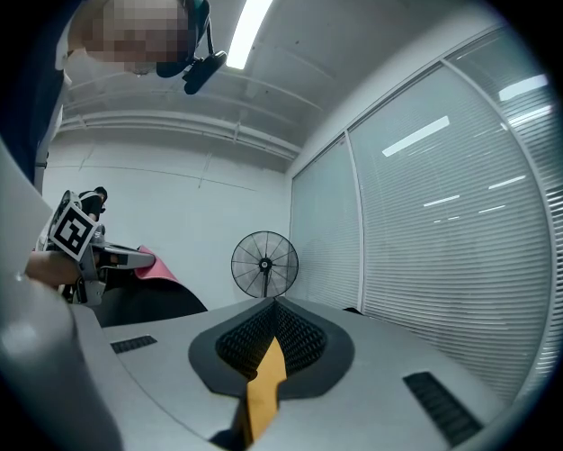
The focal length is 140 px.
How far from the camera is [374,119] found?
32.54 inches

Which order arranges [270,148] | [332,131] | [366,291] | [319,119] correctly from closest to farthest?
[366,291] < [332,131] < [319,119] < [270,148]

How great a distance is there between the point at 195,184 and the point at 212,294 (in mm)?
1446

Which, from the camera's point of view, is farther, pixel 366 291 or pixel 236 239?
pixel 236 239

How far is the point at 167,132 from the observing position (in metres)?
1.525

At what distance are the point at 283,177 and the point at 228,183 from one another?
91.8 cm

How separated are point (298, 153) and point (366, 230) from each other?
1624 millimetres

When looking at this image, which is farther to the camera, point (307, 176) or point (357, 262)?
point (307, 176)

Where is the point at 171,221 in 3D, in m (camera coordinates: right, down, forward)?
(-1.344, -0.053, 1.393)

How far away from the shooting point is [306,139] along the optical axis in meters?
1.798

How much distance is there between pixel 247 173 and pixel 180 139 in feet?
3.976

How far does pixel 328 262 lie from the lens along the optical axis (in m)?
1.100

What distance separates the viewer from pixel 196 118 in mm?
1255

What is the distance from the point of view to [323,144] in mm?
1415

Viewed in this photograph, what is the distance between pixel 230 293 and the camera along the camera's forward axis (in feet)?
4.980

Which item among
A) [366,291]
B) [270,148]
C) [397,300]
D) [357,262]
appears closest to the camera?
[397,300]

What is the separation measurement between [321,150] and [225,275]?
186.4 cm

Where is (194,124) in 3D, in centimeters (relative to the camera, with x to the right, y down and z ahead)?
(-110.1, -129.7, 133.7)

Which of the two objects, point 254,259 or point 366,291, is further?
point 254,259

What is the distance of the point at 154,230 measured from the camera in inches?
50.41

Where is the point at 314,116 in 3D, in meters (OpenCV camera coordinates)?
(0.478, -1.589, 1.661)

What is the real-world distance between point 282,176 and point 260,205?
70.3 centimetres

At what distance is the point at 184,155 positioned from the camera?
5.270 feet
